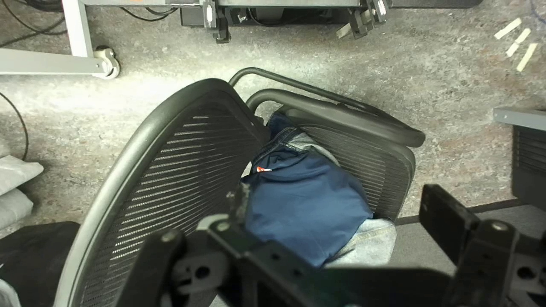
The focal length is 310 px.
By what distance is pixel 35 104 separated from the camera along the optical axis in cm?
122.7

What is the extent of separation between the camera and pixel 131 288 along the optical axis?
85 mm

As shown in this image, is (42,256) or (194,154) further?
(42,256)

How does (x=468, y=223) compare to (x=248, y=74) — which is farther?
(x=248, y=74)

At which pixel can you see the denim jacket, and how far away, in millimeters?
(299, 200), 739 millimeters

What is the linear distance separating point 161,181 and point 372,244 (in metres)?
0.542

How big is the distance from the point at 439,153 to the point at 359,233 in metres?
0.753

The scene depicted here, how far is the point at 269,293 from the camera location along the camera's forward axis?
0.091 metres

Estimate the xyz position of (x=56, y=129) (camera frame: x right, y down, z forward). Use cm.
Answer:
(-86.7, -9.8, 125.0)

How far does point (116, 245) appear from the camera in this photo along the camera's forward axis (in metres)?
0.381

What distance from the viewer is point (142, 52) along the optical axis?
3.853 feet

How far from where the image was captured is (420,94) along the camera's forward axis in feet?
4.018

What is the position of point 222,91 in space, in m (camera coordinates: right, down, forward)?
(-0.062, -0.075, 0.379)

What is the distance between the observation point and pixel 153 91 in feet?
3.982

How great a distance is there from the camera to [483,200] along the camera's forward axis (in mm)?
1341

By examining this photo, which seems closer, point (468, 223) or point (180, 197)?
point (468, 223)

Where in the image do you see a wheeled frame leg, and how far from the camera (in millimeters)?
[76, 34], 1056 millimeters

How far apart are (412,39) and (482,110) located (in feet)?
1.347

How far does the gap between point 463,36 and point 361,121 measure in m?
0.818
